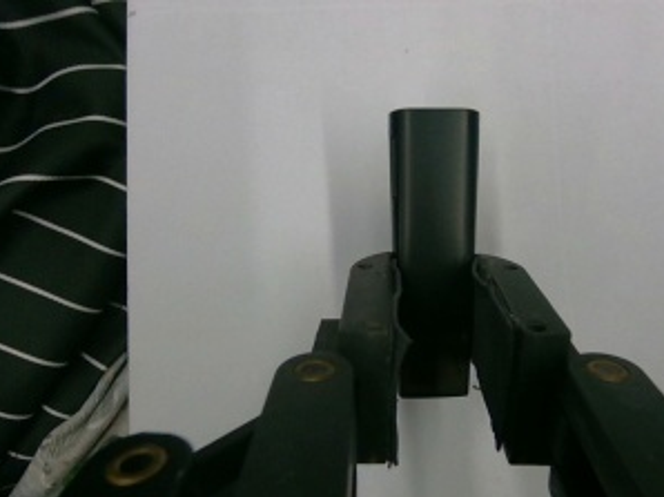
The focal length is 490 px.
[INFO] required jaw opening for the black bar located at (x=435, y=134): 1.5cm
[INFO] the black bar located at (x=435, y=134) span: 5.6cm
[INFO] the black bar located at (x=435, y=134) z-depth: 8.7cm
